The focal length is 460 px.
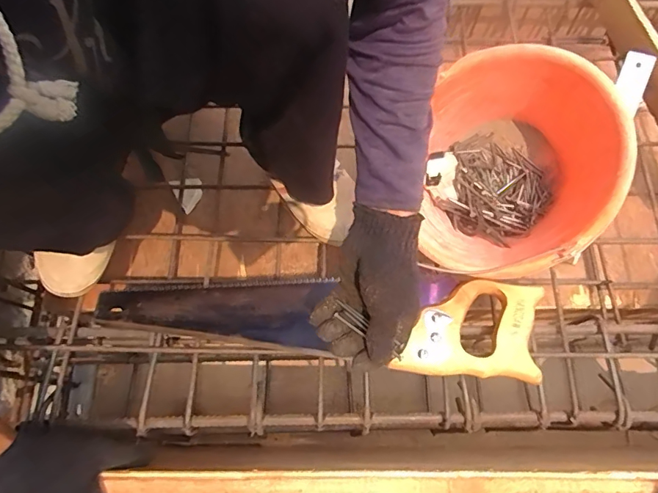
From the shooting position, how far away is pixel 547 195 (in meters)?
0.604

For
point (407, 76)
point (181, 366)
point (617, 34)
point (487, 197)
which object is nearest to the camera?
point (407, 76)

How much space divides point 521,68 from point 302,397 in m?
0.595

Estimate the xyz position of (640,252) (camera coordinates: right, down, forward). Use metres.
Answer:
(0.460, 0.009, 0.673)

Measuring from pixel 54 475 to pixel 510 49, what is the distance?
61.6cm

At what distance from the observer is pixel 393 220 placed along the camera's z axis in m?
0.402

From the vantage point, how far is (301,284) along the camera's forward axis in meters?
0.574

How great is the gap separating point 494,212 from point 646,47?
331 mm

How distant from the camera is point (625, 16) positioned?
67.8cm

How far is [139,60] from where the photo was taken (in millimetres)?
268

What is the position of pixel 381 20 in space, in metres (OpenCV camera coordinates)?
(0.043, -0.184, 0.369)

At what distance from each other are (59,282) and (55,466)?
0.208m

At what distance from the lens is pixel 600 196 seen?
461 mm

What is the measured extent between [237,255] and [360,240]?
1.005ft

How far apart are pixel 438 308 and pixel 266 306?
208 millimetres

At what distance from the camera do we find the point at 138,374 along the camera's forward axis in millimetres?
764

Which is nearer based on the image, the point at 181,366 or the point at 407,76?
the point at 407,76

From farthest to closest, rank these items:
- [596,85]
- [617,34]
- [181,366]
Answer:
[181,366], [617,34], [596,85]

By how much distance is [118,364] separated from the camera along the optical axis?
31.70 inches

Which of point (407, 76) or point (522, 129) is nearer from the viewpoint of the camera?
point (407, 76)

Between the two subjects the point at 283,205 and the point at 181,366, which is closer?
the point at 283,205

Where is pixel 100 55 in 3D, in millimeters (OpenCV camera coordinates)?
(-135, -113, 270)

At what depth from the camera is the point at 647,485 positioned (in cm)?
47.2
